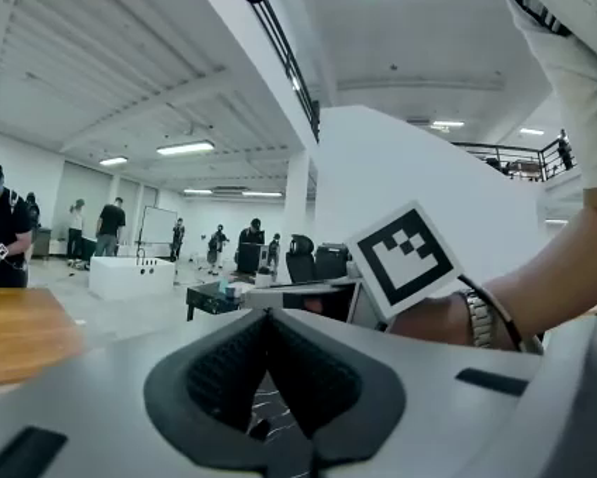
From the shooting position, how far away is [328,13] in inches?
119.37

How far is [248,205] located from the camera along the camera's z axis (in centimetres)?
583.9

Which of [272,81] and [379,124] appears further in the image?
[379,124]

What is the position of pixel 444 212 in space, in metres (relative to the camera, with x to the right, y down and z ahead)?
(2.588, -0.399, 3.454)

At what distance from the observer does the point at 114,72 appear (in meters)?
1.35

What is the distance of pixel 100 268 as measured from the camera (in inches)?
110.58

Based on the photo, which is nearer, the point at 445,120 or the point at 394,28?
the point at 394,28

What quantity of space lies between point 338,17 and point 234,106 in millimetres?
3638

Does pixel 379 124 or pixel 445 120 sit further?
pixel 445 120

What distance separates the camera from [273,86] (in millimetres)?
1699

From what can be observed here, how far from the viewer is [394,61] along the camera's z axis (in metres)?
4.36

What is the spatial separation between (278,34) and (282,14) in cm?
141.7

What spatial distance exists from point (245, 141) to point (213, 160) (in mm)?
1133

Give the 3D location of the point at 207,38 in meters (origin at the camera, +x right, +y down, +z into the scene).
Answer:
(-0.603, -1.398, 1.007)

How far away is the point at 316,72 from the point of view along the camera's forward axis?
166.12 inches

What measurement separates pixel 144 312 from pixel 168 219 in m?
2.93

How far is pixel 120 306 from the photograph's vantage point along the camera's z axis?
2803 millimetres

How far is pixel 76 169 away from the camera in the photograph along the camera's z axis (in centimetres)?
356.6

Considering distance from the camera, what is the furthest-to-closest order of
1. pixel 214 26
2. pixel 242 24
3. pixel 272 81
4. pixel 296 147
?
pixel 296 147 → pixel 272 81 → pixel 242 24 → pixel 214 26

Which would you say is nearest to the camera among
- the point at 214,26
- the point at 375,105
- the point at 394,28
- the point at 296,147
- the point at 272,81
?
the point at 214,26

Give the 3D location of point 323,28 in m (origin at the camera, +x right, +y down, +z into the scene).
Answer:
(0.743, -4.699, 3.478)

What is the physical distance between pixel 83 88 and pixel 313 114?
156.14 inches

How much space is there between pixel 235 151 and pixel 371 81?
4.84 m
